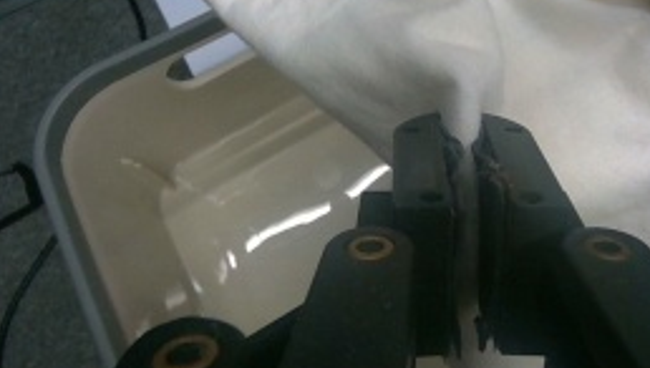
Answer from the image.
Of the spot at pixel (240, 21) and the spot at pixel (442, 21), the shallower in depth is the spot at pixel (442, 21).
Of the spot at pixel (137, 6) and the spot at pixel (515, 142), the shallower in depth is the spot at pixel (515, 142).
Of the spot at pixel (122, 187) and the spot at pixel (270, 1), the shallower in depth is the spot at pixel (270, 1).
Seen from the camera, the spot at pixel (89, 81) lies at a depth of 24.4 cm.
The distance separating the spot at pixel (442, 21) and the spot at pixel (122, 187) is roughly 21.4 cm.
Between the spot at pixel (240, 21) and the spot at pixel (270, 1), the distance is 0.8 cm.
